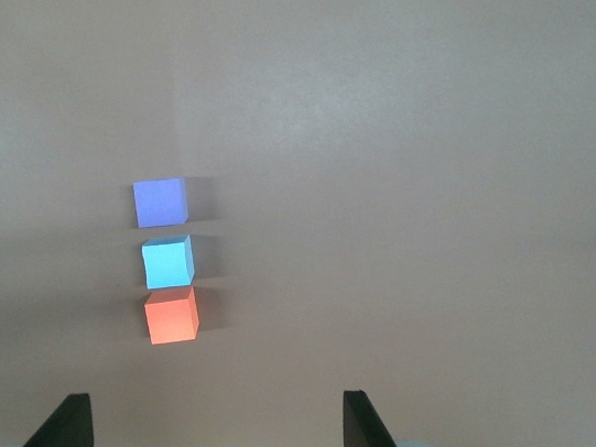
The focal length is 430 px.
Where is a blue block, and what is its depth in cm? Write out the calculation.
Location: (161, 198)
Edge pixels: (136, 205), (186, 200)
Span in pixels = √((186 - 136)² + (205 - 200)²) = 50 px
Actual span ≈ 6.6 cm
Depth = focal length · actual span / span in pixels = 430 · 6.6 / 50 = 56.8 cm
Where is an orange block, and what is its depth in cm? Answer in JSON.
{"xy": [171, 307], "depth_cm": 58.8}
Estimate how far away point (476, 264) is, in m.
0.645
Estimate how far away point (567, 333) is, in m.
0.670
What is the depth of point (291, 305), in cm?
65.6
